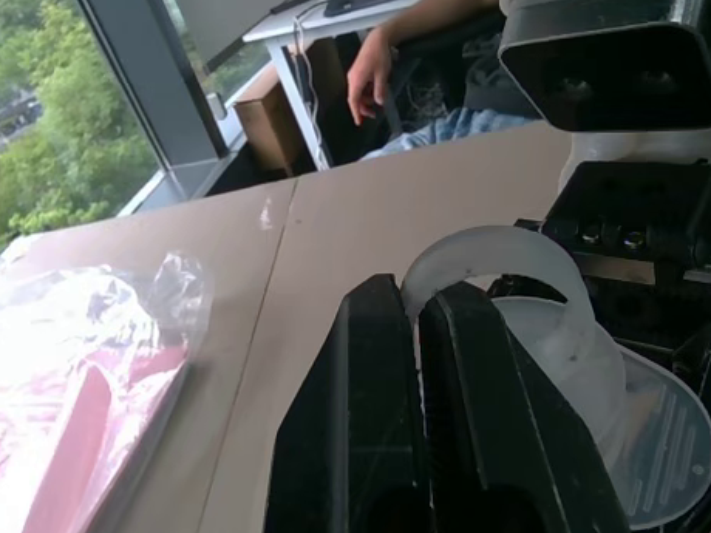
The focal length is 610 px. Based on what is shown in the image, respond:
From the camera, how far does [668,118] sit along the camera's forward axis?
129 mm

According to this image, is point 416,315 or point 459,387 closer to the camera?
point 459,387

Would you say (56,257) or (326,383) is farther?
(56,257)

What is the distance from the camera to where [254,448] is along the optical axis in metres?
0.379

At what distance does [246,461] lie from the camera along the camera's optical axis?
37.4cm

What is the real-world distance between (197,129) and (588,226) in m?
0.957

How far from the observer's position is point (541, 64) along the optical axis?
0.422 ft

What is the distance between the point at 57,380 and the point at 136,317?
0.074 meters

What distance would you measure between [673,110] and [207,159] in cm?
98.8

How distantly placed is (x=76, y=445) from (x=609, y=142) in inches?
14.98

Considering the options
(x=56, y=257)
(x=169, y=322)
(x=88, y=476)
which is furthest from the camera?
(x=56, y=257)

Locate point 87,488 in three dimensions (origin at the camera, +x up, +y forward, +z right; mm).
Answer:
(-134, 367, -162)

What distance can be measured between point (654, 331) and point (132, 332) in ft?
1.357

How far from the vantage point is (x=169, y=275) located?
513mm

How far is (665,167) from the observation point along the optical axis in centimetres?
14.6

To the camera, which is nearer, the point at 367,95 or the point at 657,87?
the point at 657,87

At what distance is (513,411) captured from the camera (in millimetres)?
65

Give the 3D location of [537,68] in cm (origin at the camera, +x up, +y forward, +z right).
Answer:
(4.3, 13.1, 3.9)

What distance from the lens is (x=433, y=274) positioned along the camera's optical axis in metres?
0.105

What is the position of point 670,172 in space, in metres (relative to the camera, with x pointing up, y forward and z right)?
(0.022, 0.145, 0.075)

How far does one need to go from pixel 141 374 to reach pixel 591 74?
15.30 inches

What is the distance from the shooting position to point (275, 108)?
104.9 centimetres

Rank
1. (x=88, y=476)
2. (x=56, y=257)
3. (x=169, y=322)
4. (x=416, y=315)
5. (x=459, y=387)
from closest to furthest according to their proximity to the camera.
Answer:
(x=459, y=387) → (x=416, y=315) → (x=88, y=476) → (x=169, y=322) → (x=56, y=257)
